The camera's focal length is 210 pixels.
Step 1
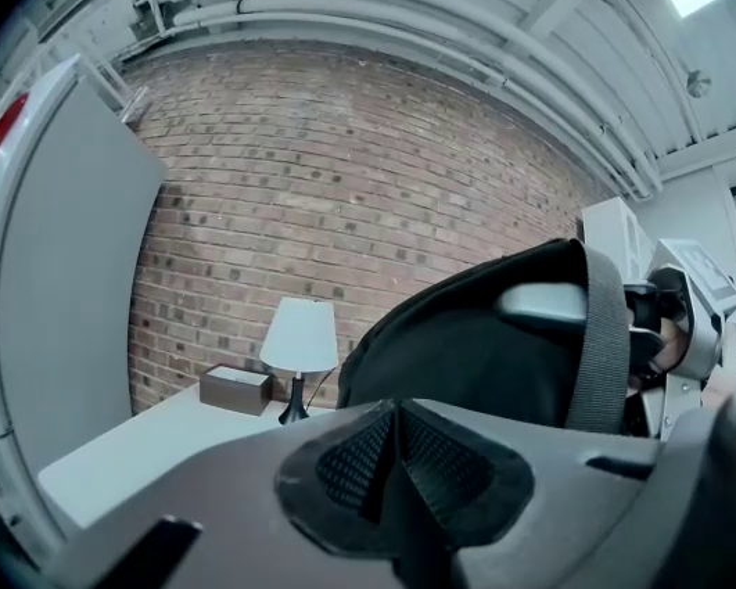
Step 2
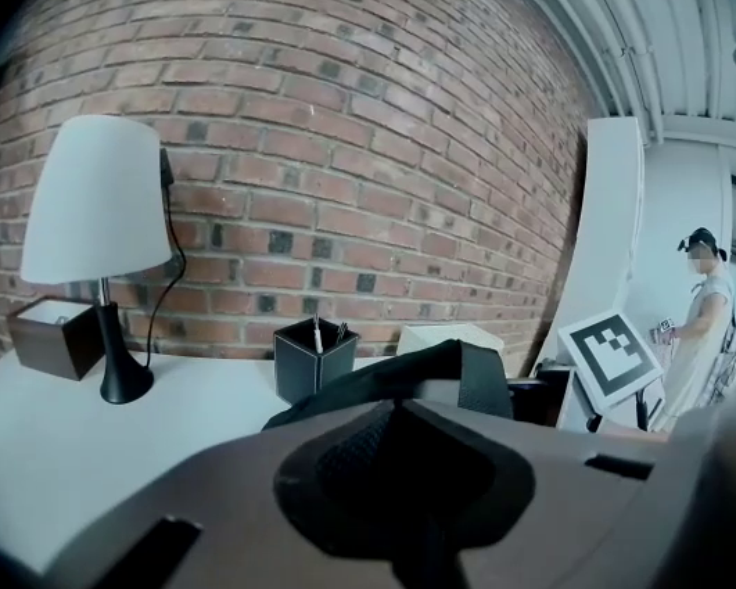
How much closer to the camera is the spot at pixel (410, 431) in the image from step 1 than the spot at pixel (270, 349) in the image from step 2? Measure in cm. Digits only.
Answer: 32.3
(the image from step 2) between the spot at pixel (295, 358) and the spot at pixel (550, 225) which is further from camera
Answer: spot at pixel (550, 225)
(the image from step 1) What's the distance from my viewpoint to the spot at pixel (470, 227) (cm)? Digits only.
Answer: 79.9
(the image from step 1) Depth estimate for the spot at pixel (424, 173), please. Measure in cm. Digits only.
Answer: 78.4
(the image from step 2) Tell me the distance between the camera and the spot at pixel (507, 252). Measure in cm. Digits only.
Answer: 59.6
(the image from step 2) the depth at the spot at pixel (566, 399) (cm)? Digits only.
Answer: 8.8
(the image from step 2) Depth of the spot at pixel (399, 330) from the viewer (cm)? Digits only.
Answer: 52.0
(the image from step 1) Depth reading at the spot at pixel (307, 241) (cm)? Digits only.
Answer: 70.9
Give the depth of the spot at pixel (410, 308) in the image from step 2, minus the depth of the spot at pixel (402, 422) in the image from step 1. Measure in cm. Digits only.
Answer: 41.6
